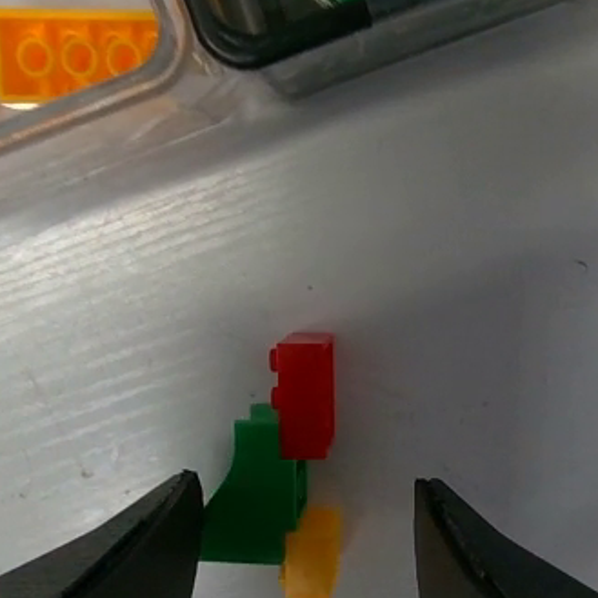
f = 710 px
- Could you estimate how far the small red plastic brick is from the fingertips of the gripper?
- Looks like 0.028 m.
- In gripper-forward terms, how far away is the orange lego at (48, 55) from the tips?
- Close to 0.049 m.
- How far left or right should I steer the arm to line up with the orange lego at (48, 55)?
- 0.047 m left, more or less.
